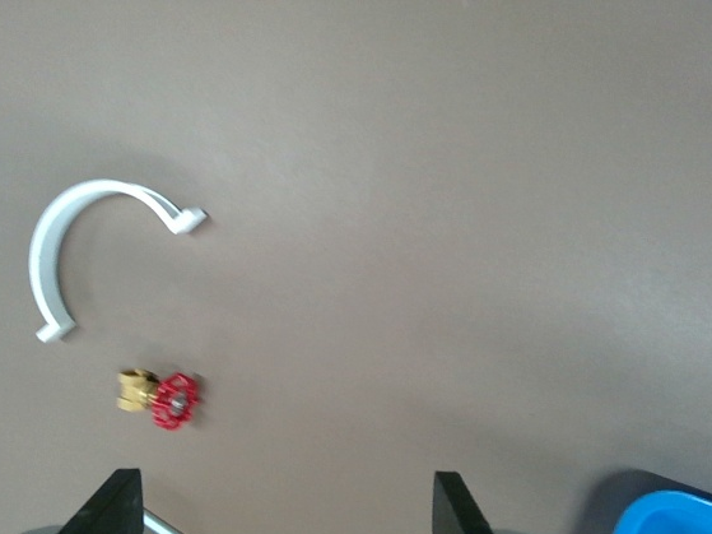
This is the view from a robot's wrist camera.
Move the end effector until it points at the tray at 678,523 — how far in each direction, sideways and vertical? -> right by 0.303 m / down by 0.130 m
fingertips—the red handle at 158,396 distance? -> about 0.294 m
find the forward offset of the tray at 678,523 from the fingertips along the gripper's axis -> about 0.224 m
Along the tool's pointing axis, how far past the tip is the white curved clip at 45,252? -> about 0.307 m
Which vertical adjustment, up or down in the camera picture, aims the jaws straight at the white curved clip at 45,252? -> up
For the next grasp on the white curved clip at 45,252, shift left or shift right? -> left
